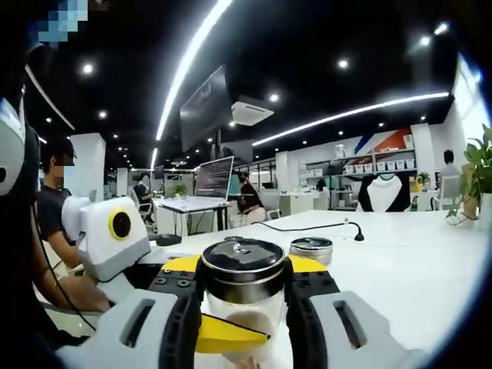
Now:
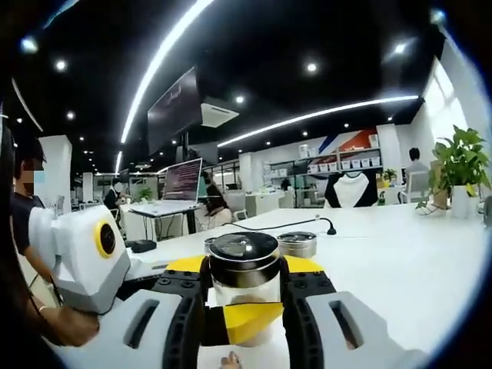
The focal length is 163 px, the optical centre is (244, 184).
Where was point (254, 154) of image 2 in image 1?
[290, 153]
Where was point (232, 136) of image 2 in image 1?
[268, 134]
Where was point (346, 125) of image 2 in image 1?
[380, 125]
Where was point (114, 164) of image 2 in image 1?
[149, 160]
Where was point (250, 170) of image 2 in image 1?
[287, 169]
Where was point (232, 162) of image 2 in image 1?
[268, 161]
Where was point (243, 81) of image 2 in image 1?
[275, 79]
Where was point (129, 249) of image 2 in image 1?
[154, 242]
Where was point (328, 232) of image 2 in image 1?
[356, 238]
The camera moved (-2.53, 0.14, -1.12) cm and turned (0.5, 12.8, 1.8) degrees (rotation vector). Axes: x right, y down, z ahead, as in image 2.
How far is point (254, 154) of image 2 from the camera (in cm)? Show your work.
Same point in image 1: (290, 153)
Lens distortion: small
Corrected for the turn = (290, 153) rotated by (-0.5, -12.8, -1.8) degrees = (251, 155)
Parallax in x = 251 - 254 = -3 px, too small to triangulate
Depth by eye: about 591.7 cm
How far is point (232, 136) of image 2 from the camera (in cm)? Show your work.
Same point in image 1: (268, 134)
Lens distortion: small
Corrected for the turn = (268, 134) rotated by (-0.5, -12.8, -1.8) degrees = (230, 136)
Parallax in x = 230 - 232 = -2 px, too small to triangulate
Depth by eye: about 503.1 cm
